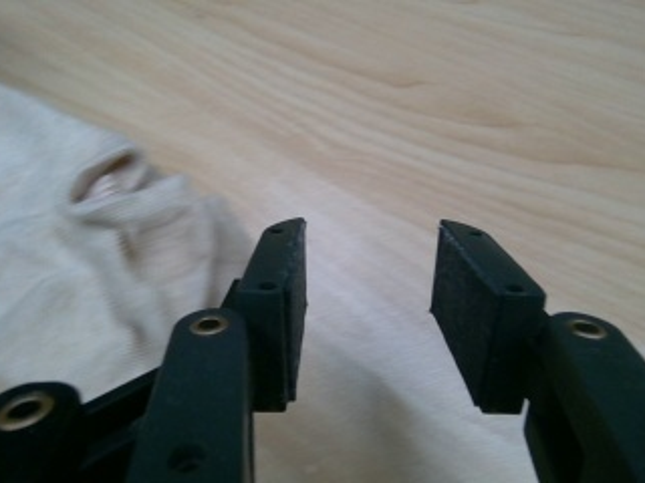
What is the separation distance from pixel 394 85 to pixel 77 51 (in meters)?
0.164

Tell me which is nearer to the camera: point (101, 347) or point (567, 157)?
point (101, 347)

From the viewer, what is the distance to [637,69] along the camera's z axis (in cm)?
22.5

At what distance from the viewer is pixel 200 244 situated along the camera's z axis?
15.6 centimetres

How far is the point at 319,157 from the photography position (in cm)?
18.3

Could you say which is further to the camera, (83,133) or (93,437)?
(83,133)

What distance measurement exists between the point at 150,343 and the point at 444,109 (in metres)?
0.158

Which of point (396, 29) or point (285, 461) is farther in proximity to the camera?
point (396, 29)

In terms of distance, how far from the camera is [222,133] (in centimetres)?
19.1

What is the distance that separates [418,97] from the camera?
0.680 ft

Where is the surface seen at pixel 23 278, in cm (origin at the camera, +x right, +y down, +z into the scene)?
(-9.7, 1.2, 14.5)

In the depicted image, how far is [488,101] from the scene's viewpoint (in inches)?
8.13

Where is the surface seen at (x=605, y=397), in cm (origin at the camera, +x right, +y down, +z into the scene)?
(3.5, 1.9, 5.2)

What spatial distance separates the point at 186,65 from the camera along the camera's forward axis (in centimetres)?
22.2

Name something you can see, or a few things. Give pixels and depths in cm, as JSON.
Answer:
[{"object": "cloth", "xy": [31, 232], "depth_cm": 15.6}]

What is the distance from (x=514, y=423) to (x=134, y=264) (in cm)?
12.9

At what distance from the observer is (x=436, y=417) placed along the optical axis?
0.121 m

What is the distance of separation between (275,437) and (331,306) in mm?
43
